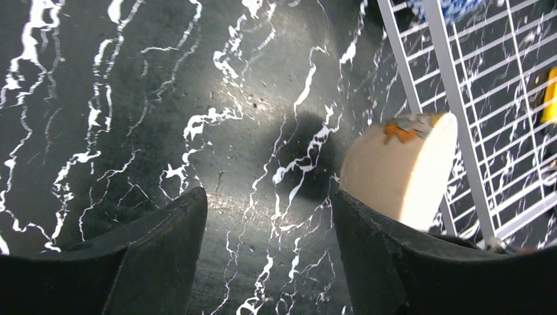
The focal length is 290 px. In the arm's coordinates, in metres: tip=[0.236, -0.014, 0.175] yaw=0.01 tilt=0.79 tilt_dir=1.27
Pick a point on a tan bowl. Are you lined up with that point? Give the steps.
Tan bowl: pixel (397, 164)
Spot straight below the gripper: (224, 156)
Gap right in the image: about 0.086 m
Gap up in the image: about 0.012 m (measured in the arm's xy plane; from this camera angle, the point appears below the landing spot)
Image right, in the arm's axes = (cos(yaw), sin(yaw)) = (cos(0.01), sin(0.01)) = (1.000, 0.010)
Image up, in the arm's axes = (-sin(yaw), cos(yaw)) = (-0.010, 1.000)
Move = gap right * image right + gap up * image up = 0.086 * (1.000, 0.010) + 0.012 * (-0.010, 1.000) = (0.086, 0.013) m
Goal = tip + move = (0.236, -0.014) + (0.086, 0.013) = (0.322, -0.001) m
Length of the move = sqrt(0.086^2 + 0.013^2) = 0.087 m
Lined up (within 0.02 m)? 0.087 >= 0.02, so no
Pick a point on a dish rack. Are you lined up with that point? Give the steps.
Dish rack: pixel (474, 62)
Spot straight below the gripper: (224, 156)
Gap right in the image: about 0.338 m
Gap up in the image: about 0.120 m
Image right, in the arm's axes = (cos(yaw), sin(yaw)) = (cos(0.01), sin(0.01)) = (1.000, 0.010)
Image up, in the arm's axes = (-sin(yaw), cos(yaw)) = (-0.010, 1.000)
Move = gap right * image right + gap up * image up = 0.338 * (1.000, 0.010) + 0.120 * (-0.010, 1.000) = (0.337, 0.123) m
Goal = tip + move = (0.236, -0.014) + (0.337, 0.123) = (0.573, 0.109) m
Length of the move = sqrt(0.337^2 + 0.123^2) = 0.359 m
Lined up (within 0.02 m)? 0.359 >= 0.02, so no
